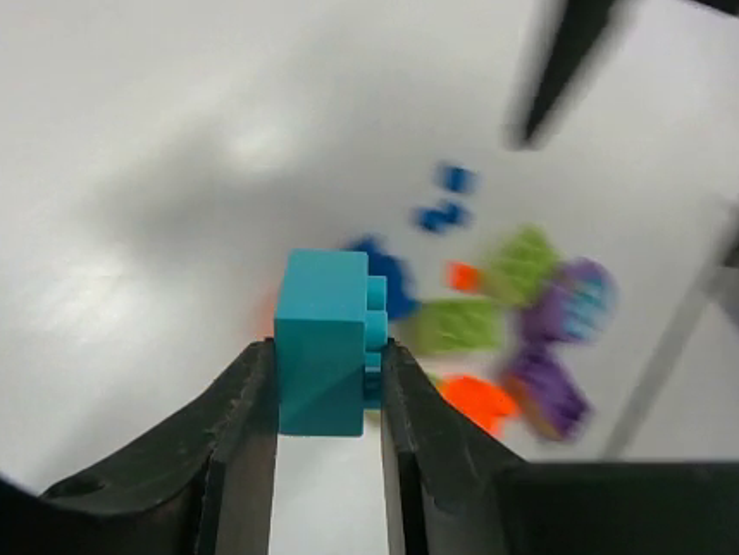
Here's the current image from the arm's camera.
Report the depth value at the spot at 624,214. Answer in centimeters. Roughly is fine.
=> 51
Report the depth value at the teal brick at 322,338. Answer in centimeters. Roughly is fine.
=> 14
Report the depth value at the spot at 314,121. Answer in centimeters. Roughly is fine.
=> 39
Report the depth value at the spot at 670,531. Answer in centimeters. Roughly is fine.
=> 3
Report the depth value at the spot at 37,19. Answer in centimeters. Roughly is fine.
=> 32
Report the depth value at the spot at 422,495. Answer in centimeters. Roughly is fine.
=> 7
